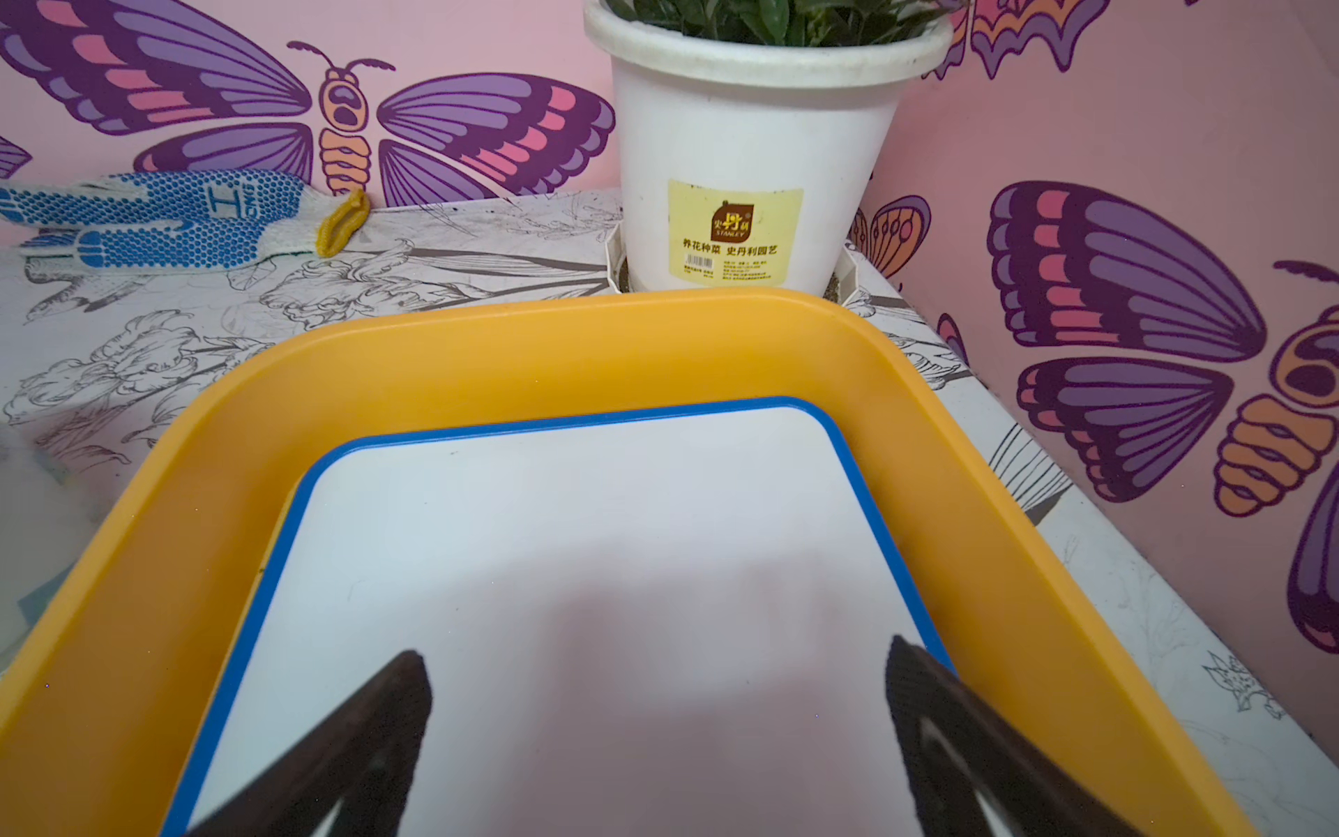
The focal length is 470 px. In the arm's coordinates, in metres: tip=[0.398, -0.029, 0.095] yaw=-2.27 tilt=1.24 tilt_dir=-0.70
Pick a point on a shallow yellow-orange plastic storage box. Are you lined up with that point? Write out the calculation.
Shallow yellow-orange plastic storage box: pixel (109, 681)
Spot straight below the gripper: (658, 744)
Gap right in the picture ~ -0.134 m
Gap up in the picture ~ 0.004 m
Picture right, in the arm's axes = (cos(yaw), sin(yaw)) = (cos(-2.27), sin(-2.27)) = (-0.644, -0.765)
Picture up, in the arm's axes = (-sin(yaw), cos(yaw)) = (0.765, -0.644)
Move = gap right * picture right + gap up * picture up = -0.134 * (-0.644, -0.765) + 0.004 * (0.765, -0.644) = (0.089, 0.100) m
New position = tip + move = (0.398, -0.029) + (0.089, 0.100) = (0.487, 0.071) m
Length of the move = sqrt(0.089**2 + 0.100**2) = 0.134 m
Lined up (within 0.02 m)? 0.134 >= 0.02, so no
